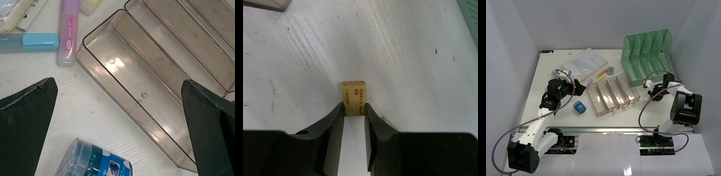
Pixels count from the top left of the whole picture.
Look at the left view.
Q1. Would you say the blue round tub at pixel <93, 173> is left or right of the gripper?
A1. I'm going with left.

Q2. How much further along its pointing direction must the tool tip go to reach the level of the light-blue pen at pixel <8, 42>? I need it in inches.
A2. 4.6 in more.

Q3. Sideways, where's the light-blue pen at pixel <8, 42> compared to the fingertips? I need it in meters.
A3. Something like 0.145 m left.

